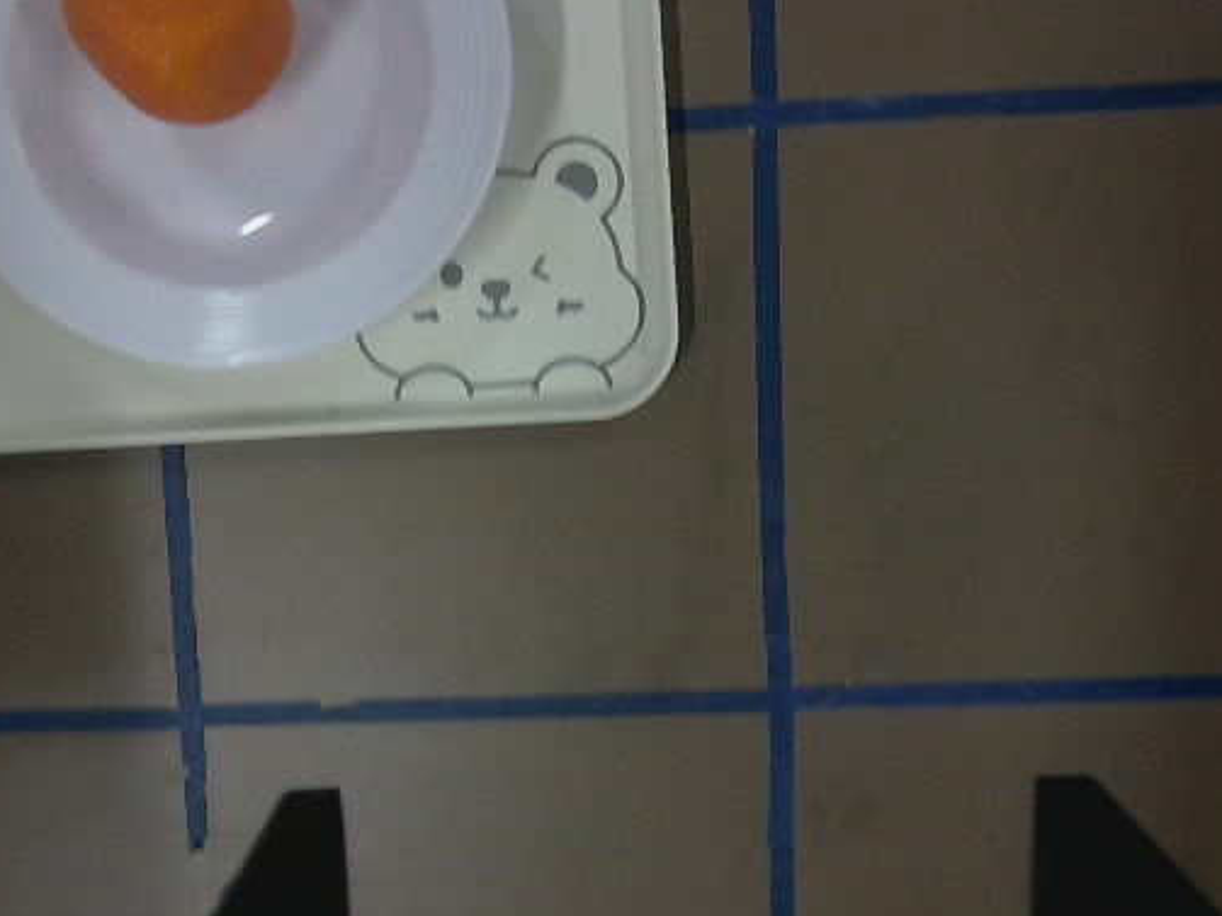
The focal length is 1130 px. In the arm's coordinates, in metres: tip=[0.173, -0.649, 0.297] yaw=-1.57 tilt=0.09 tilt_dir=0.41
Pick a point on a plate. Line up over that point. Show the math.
Plate: at (256, 236)
Spot straight below the gripper: (659, 526)
Gap right in the image ≈ -0.155 m
Gap up in the image ≈ 0.120 m
Image right, in the arm's axes = (cos(yaw), sin(yaw)) = (cos(-1.57), sin(-1.57)) = (0.001, -1.000)
Image up, in the arm's axes = (-sin(yaw), cos(yaw)) = (1.000, 0.001)
Move = gap right * image right + gap up * image up = -0.155 * (0.001, -1.000) + 0.120 * (1.000, 0.001) = (0.120, 0.155) m
Goal = tip + move = (0.173, -0.649) + (0.120, 0.155) = (0.293, -0.494) m
Length of the move = sqrt(0.120^2 + 0.155^2) = 0.196 m
Lined up before moving (within 0.02 m)? 0.196 >= 0.02, so no
